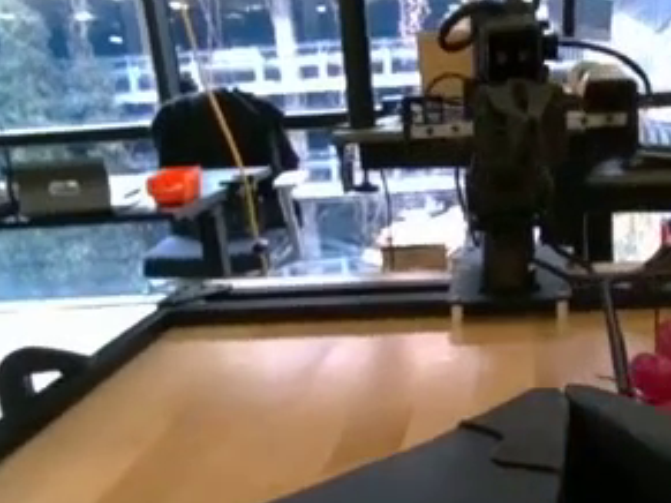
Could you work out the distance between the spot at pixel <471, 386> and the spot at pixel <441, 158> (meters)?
0.190 m

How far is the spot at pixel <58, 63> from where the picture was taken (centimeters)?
292.8 cm

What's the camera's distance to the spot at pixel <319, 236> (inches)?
116.2 in

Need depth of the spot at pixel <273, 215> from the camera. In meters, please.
2.493 m

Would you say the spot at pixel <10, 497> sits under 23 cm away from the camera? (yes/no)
no

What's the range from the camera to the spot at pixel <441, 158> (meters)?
0.622 m

